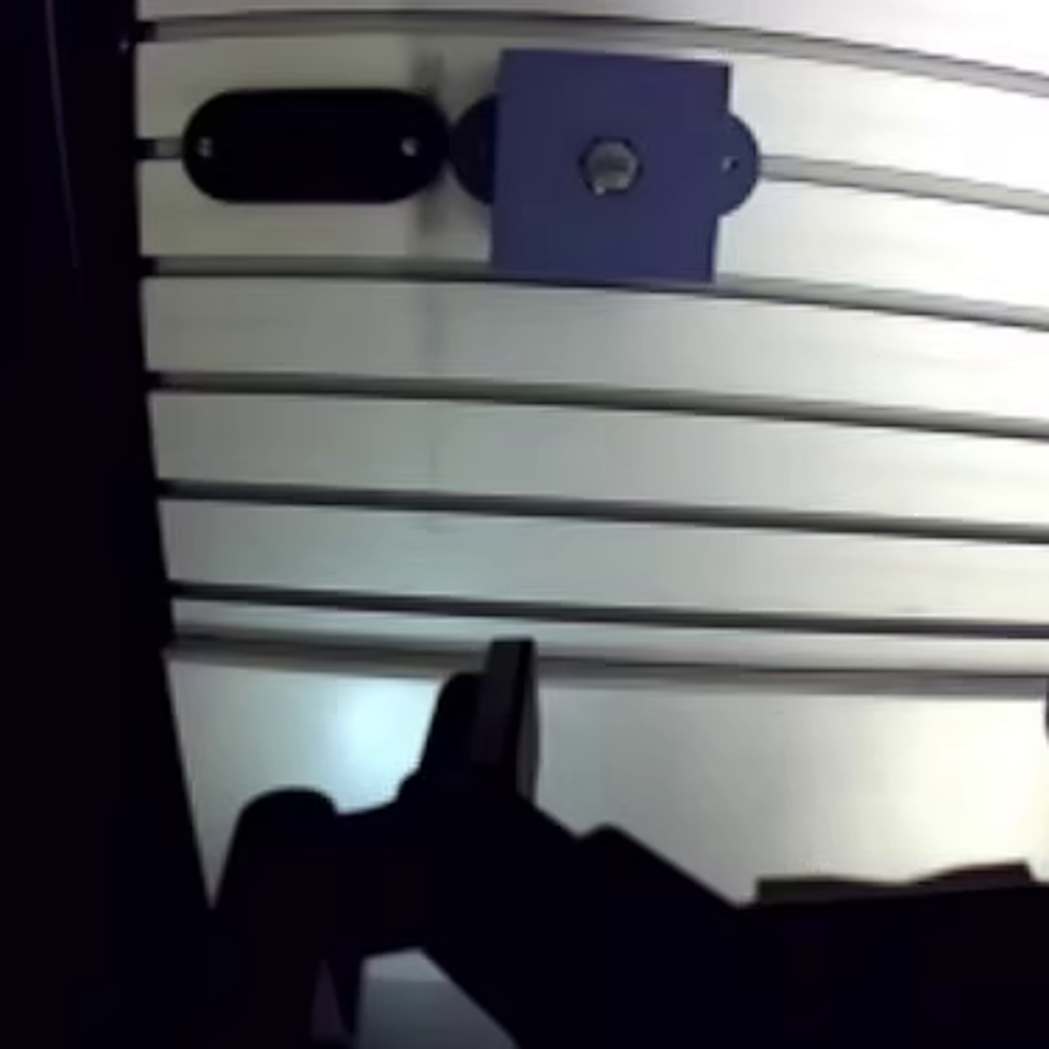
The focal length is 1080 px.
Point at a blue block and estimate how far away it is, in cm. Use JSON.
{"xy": [648, 221], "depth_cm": 34.1}
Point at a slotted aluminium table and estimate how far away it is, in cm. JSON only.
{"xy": [829, 503], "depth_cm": 45.8}
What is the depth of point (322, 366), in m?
0.43
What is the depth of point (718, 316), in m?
0.42
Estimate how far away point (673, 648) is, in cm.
48.5
